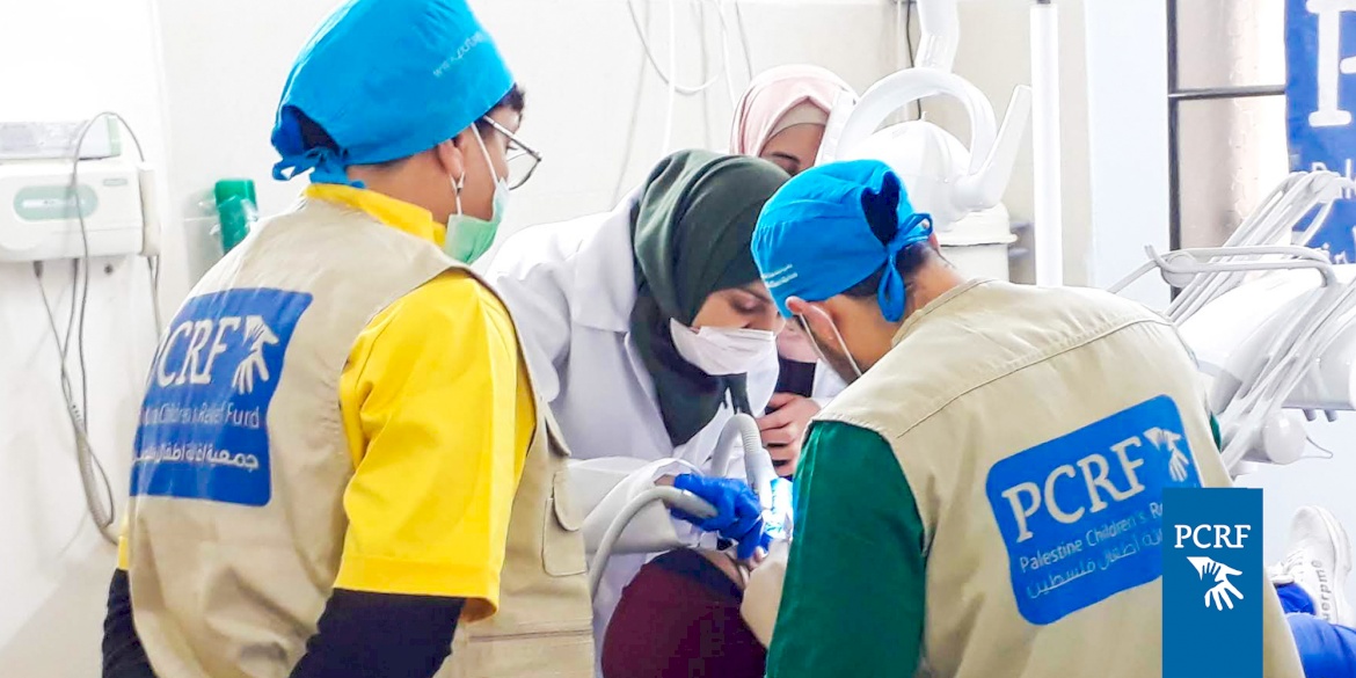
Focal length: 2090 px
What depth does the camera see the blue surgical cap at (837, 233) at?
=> The camera is separated from the blue surgical cap at (837, 233) by 2.47 meters.
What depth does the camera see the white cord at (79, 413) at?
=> The camera is separated from the white cord at (79, 413) by 3.43 meters.
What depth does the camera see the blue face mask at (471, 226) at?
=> The camera is separated from the blue face mask at (471, 226) by 2.41 meters.
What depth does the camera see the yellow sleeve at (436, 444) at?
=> The camera is separated from the yellow sleeve at (436, 444) by 2.10 meters.
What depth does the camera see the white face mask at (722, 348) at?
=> The camera is separated from the white face mask at (722, 348) by 3.17 meters.
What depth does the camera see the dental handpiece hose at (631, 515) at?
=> The camera is separated from the dental handpiece hose at (631, 515) by 2.78 meters.
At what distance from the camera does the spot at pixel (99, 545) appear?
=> Measured from the camera, the spot at pixel (99, 545) is 3.48 meters away.
